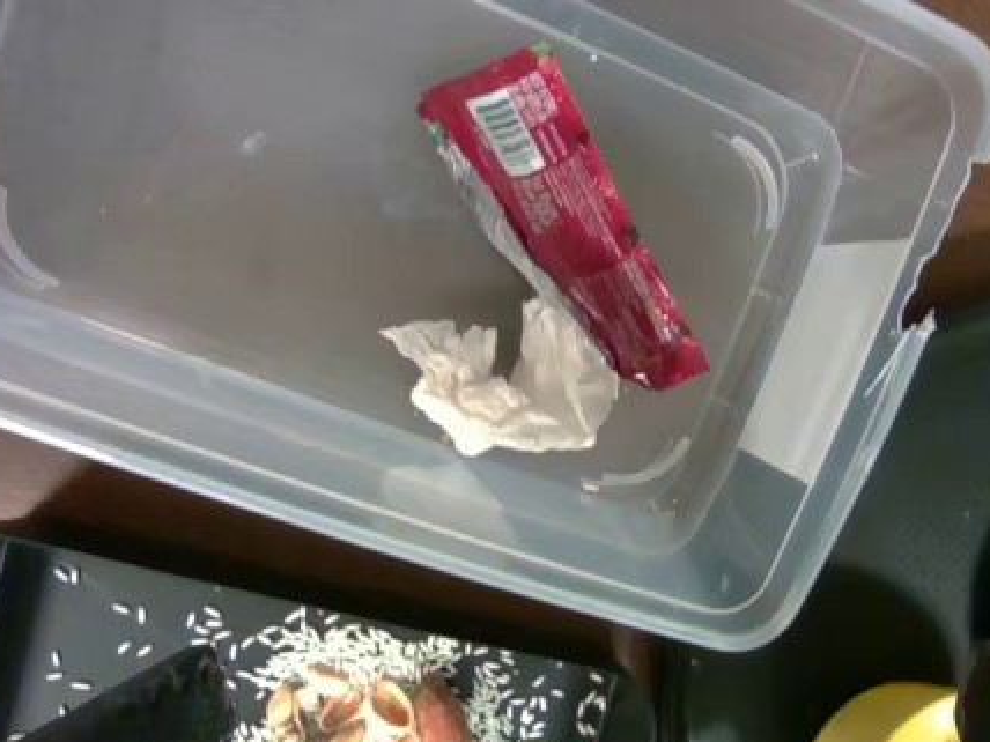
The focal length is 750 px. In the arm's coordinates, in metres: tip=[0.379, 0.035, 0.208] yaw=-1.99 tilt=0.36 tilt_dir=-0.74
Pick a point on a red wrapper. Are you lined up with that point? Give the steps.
Red wrapper: pixel (503, 119)
Where the gripper would land: (539, 451)
Gap right in the picture ≈ -0.013 m
Gap up in the picture ≈ 0.120 m
Picture right, in the arm's axes = (cos(yaw), sin(yaw)) = (cos(-1.99), sin(-1.99)) = (-0.407, -0.913)
Picture up, in the arm's axes = (-sin(yaw), cos(yaw)) = (0.913, -0.407)
Move = gap right × picture right + gap up × picture up = -0.013 × (-0.407, -0.913) + 0.120 × (0.913, -0.407) = (0.115, -0.037) m
New position = tip + move = (0.379, 0.035) + (0.115, -0.037) = (0.494, -0.002) m
Distance to move = √(0.115² + (-0.037)²) = 0.121 m
Lined up (within 0.02 m)? 0.121 ≥ 0.02, so no
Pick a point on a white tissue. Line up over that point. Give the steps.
White tissue: pixel (540, 412)
Where the gripper would land: (539, 451)
Gap right in the picture ≈ 0.001 m
Gap up in the picture ≈ 0.015 m
Picture right, in the arm's axes = (cos(yaw), sin(yaw)) = (cos(-1.99), sin(-1.99)) = (-0.407, -0.913)
Picture up, in the arm's axes = (-sin(yaw), cos(yaw)) = (0.913, -0.407)
Move = gap right × picture right + gap up × picture up = 0.001 × (-0.407, -0.913) + 0.015 × (0.913, -0.407) = (0.013, -0.007) m
New position = tip + move = (0.379, 0.035) + (0.013, -0.007) = (0.392, 0.028) m
Distance to move = √(0.013² + (-0.007)²) = 0.015 m
Lined up to begin with (within 0.02 m)? 0.015 < 0.02, so yes
